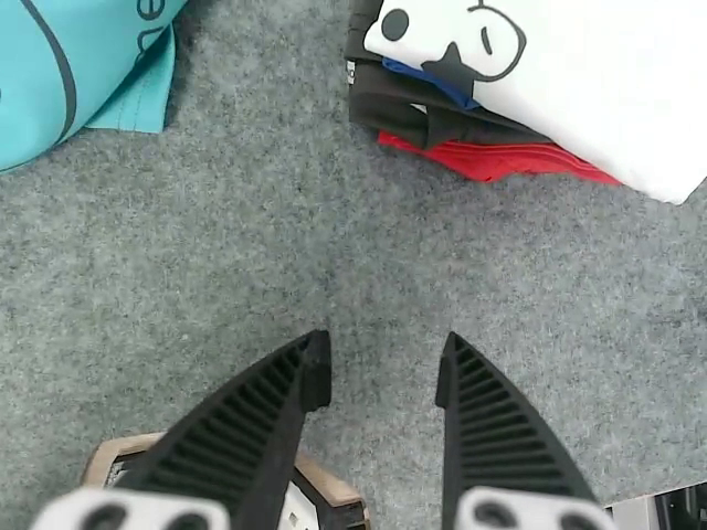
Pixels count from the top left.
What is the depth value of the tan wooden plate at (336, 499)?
0.262 meters

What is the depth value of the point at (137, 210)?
0.229 meters

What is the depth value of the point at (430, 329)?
0.257 meters

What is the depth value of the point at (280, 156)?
0.236 meters

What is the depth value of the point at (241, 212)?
0.236 meters

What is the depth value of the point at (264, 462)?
0.090 meters

